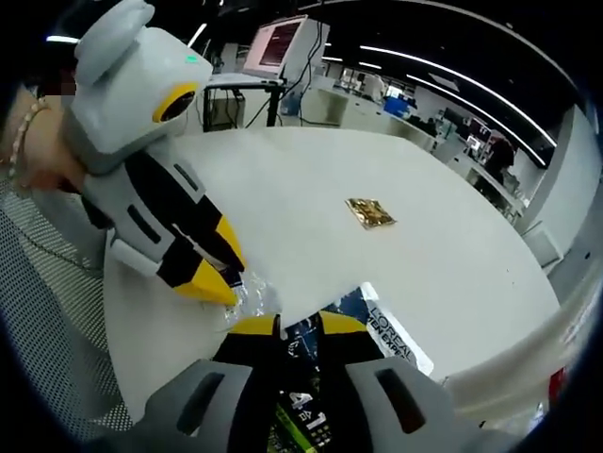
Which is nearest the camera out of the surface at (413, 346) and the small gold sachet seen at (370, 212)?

the surface at (413, 346)

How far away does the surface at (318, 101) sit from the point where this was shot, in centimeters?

~297.1 cm

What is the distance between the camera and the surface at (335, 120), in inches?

~122.9 in

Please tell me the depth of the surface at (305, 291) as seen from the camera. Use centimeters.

~17.5 cm

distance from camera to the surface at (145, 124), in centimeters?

~6.3 cm

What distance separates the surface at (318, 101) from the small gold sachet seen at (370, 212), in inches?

~136.1 in

